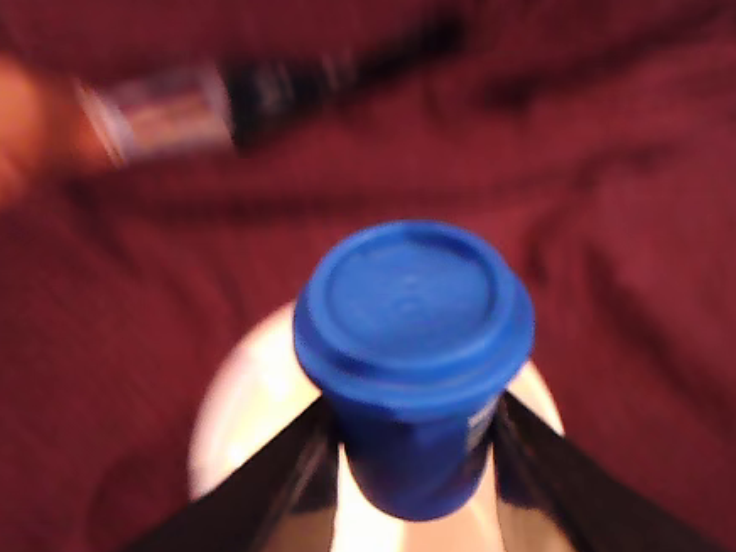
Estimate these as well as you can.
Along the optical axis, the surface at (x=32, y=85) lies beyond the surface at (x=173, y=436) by 6 centimetres.
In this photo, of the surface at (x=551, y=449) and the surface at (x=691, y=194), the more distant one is the surface at (x=691, y=194).
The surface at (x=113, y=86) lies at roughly 23 centimetres from the camera.
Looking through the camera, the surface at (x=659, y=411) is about 26 centimetres away.
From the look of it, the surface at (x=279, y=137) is 28 centimetres from the camera.
